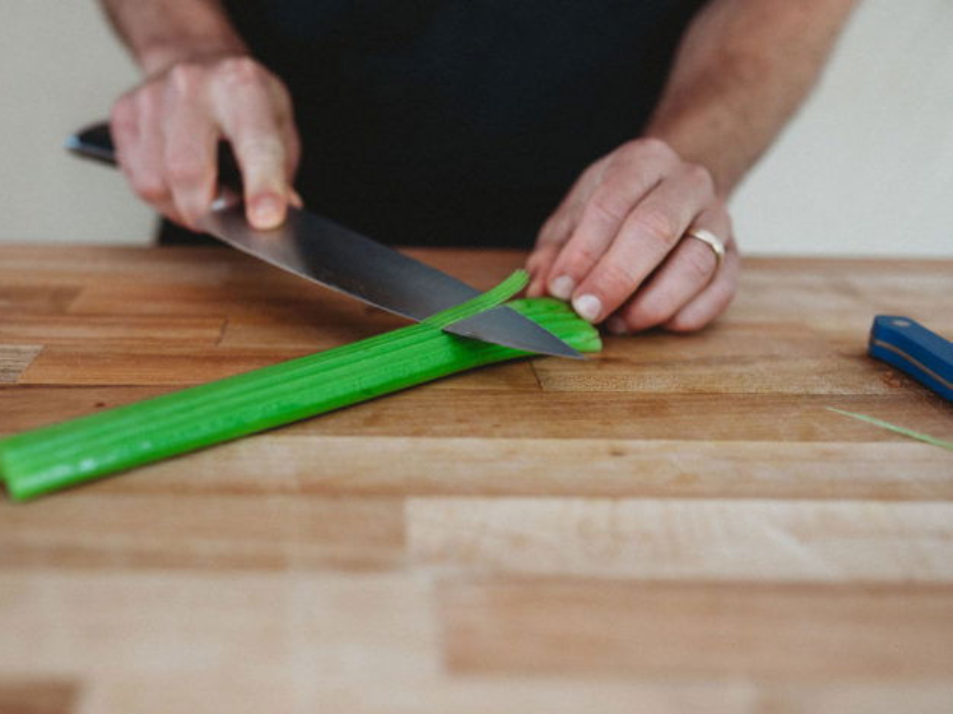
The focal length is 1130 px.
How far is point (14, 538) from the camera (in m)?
0.408
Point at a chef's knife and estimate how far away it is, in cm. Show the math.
Pixel: (353, 266)
Opposite edges: (67, 143), (581, 357)
Span in pixels = √((581 − 67)² + (357 − 143)²) = 557 px
Real span ≈ 29.0 cm
Depth = focal length × real span ÷ span in pixels = 1130 × 29.0 ÷ 557 = 58.8 cm
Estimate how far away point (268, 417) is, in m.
0.465
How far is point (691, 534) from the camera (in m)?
0.421
